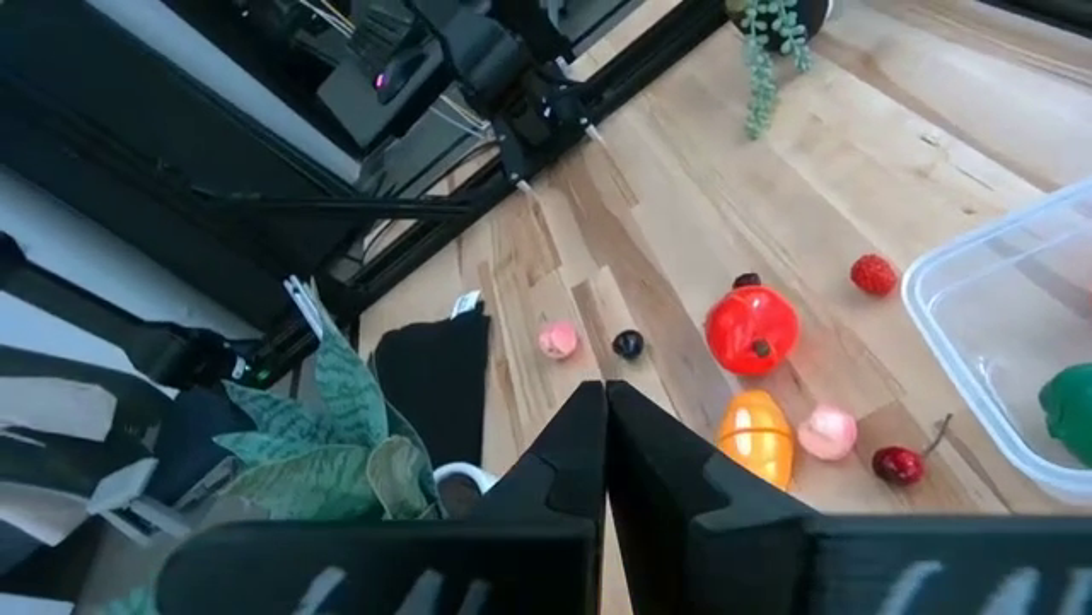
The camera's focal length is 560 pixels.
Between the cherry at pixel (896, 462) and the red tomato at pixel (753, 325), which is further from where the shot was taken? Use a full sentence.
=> Of the two, the red tomato at pixel (753, 325) and the cherry at pixel (896, 462), the farther is the red tomato.
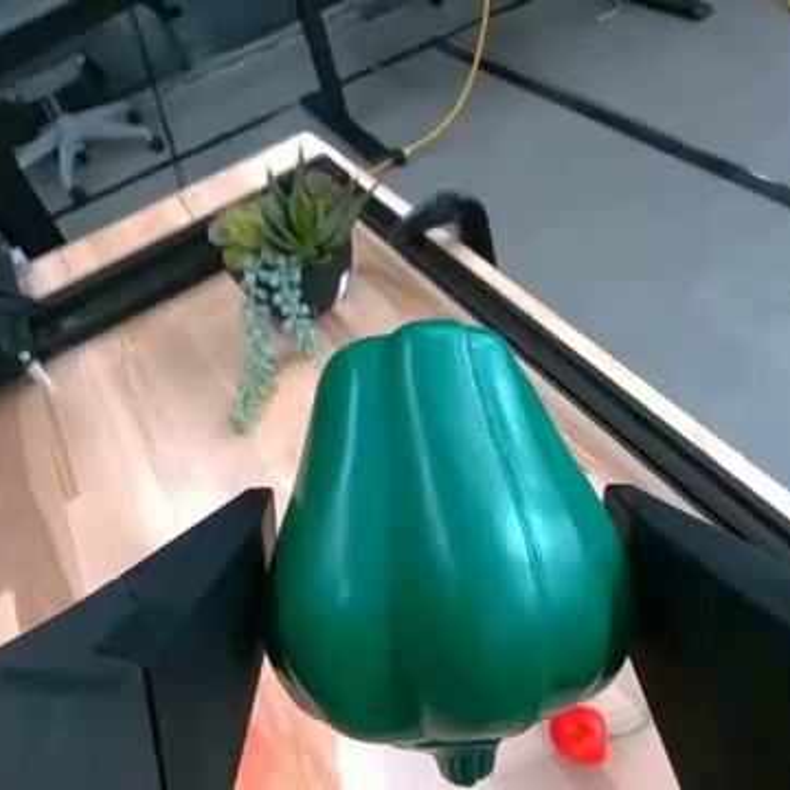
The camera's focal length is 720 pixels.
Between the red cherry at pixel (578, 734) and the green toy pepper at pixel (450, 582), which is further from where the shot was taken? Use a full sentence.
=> Of the two, the green toy pepper at pixel (450, 582) and the red cherry at pixel (578, 734), the farther is the red cherry.
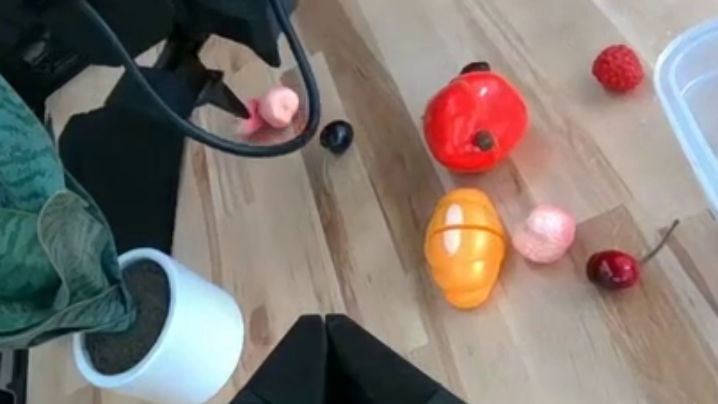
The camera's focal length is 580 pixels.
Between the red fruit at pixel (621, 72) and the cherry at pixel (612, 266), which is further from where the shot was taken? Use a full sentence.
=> Of the two, the cherry at pixel (612, 266) and the red fruit at pixel (621, 72), the farther is the red fruit.
